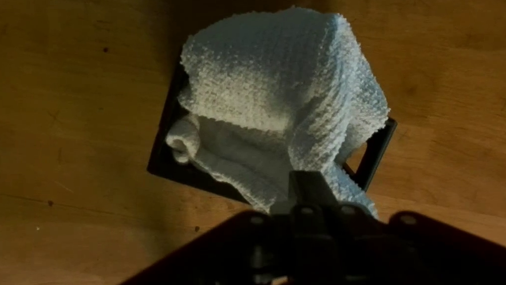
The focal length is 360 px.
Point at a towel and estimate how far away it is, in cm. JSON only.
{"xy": [264, 65], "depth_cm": 18.2}
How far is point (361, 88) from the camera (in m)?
0.203
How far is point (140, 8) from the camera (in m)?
0.321
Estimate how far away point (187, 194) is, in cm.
37.4
